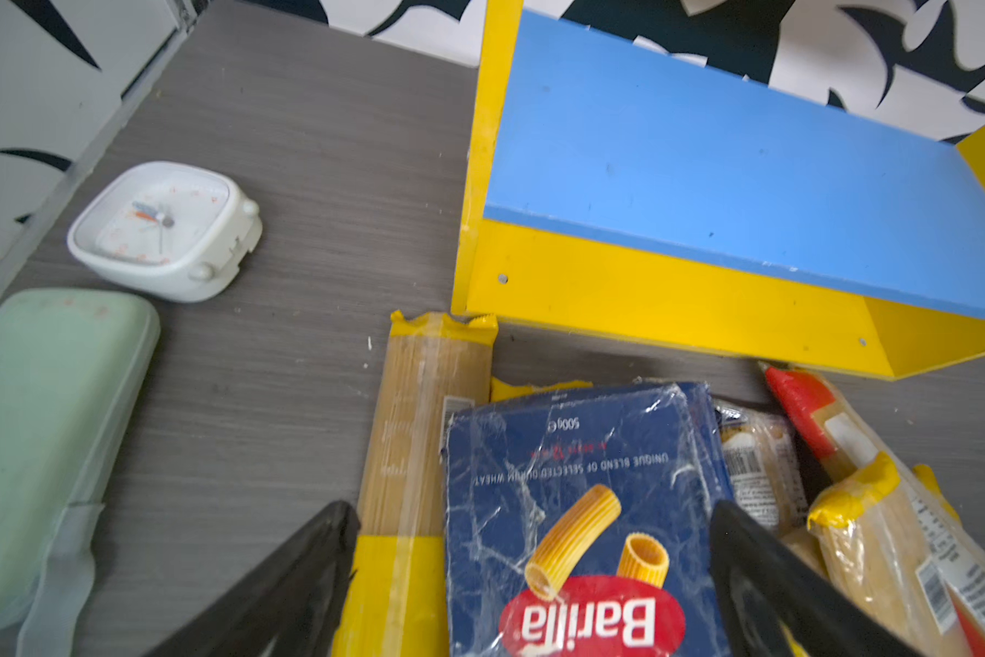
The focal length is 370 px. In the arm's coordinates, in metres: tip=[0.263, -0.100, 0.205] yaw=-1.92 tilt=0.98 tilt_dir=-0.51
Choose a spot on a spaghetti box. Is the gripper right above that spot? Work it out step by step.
Spaghetti box: at (588, 480)
Going straight down, the gripper lands at: (469, 525)
Error right in the image ~ 0.061 m
Error up in the image ~ 0.020 m
Image right, in the arm's axes = (cos(yaw), sin(yaw)) = (cos(-1.92), sin(-1.92)) = (-0.342, -0.940)
Image up, in the arm's axes = (-sin(yaw), cos(yaw)) = (0.940, -0.342)
Move = error right * image right + error up * image up = 0.061 * (-0.342, -0.940) + 0.020 * (0.940, -0.342) = (-0.002, -0.064) m
Goal = tip + move = (0.263, -0.100) + (-0.002, -0.064) = (0.261, -0.164) m
Distance to move = sqrt((-0.002)**2 + (-0.064)**2) = 0.064 m
Lined up (within 0.02 m)? 0.064 >= 0.02, so no
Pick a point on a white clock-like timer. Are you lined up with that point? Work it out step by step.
White clock-like timer: at (165, 234)
Going straight down, the gripper lands at: (469, 525)
Error right in the image ~ -0.223 m
Error up in the image ~ 0.170 m
Image right, in the arm's axes = (cos(yaw), sin(yaw)) = (cos(-1.92), sin(-1.92)) = (-0.342, -0.940)
Image up, in the arm's axes = (-sin(yaw), cos(yaw)) = (0.940, -0.342)
Move = error right * image right + error up * image up = -0.223 * (-0.342, -0.940) + 0.170 * (0.940, -0.342) = (0.236, 0.151) m
Goal = tip + move = (0.263, -0.100) + (0.236, 0.151) = (0.499, 0.051) m
Distance to move = sqrt(0.236**2 + 0.151**2) = 0.280 m
Lined up (within 0.02 m)? 0.280 >= 0.02, so no
